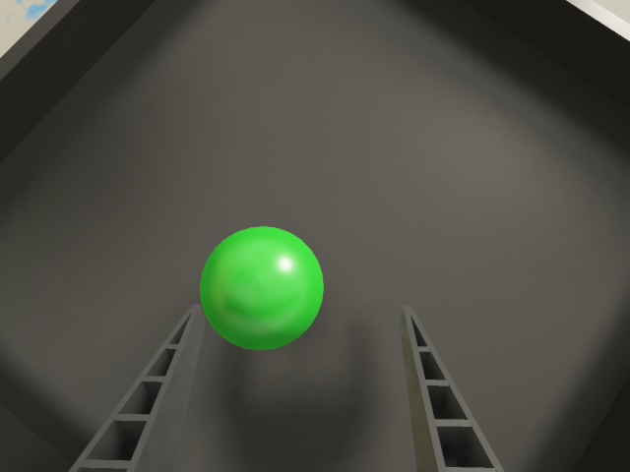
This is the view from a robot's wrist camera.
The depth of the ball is 15.5 centimetres.
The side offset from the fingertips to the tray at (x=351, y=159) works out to 2.0 centimetres right.
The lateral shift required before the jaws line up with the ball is 1.4 centimetres left.
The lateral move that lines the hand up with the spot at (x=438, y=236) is 6.2 centimetres right.
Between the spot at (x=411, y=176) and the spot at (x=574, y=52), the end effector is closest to the spot at (x=411, y=176).
